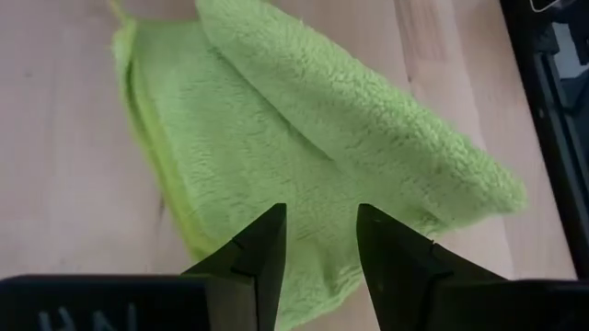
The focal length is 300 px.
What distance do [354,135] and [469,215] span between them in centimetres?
5.5

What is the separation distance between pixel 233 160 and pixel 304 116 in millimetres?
41

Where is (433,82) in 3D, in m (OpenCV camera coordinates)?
(0.087, -0.056, 0.190)

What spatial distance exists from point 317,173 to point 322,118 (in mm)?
31

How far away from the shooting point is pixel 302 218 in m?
0.144

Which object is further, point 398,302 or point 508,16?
point 508,16

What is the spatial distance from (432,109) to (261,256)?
0.159 meters

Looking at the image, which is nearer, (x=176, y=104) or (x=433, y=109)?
(x=176, y=104)

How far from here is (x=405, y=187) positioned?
4.93 inches

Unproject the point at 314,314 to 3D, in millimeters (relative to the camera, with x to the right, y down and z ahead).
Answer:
(7, 63, 129)

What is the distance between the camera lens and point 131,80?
14.3 centimetres

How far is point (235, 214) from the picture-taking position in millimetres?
139

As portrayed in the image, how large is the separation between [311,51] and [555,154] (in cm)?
18.6

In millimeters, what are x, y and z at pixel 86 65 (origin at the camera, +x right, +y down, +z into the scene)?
(-104, -51, 146)

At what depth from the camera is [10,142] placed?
0.130 m

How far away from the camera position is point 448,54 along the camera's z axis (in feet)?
0.655

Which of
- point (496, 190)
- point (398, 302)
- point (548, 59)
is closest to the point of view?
point (398, 302)

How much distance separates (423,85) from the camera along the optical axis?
0.615 feet

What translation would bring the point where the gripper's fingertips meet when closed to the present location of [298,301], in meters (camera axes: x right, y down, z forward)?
(-0.009, 0.037, 0.016)

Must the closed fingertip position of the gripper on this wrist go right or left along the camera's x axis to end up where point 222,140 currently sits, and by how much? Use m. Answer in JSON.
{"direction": "left", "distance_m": 0.047}

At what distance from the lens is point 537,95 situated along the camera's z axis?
207mm

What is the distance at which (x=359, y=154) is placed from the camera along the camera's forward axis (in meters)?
0.129

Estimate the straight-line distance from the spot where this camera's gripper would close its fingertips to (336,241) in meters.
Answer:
0.035

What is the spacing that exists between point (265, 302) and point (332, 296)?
0.069 m

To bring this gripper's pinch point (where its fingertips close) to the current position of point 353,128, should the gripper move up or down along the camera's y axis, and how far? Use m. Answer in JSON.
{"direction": "up", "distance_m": 0.036}

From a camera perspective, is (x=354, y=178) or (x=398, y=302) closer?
(x=398, y=302)

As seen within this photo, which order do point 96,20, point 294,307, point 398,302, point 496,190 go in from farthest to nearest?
point 96,20 → point 294,307 → point 496,190 → point 398,302
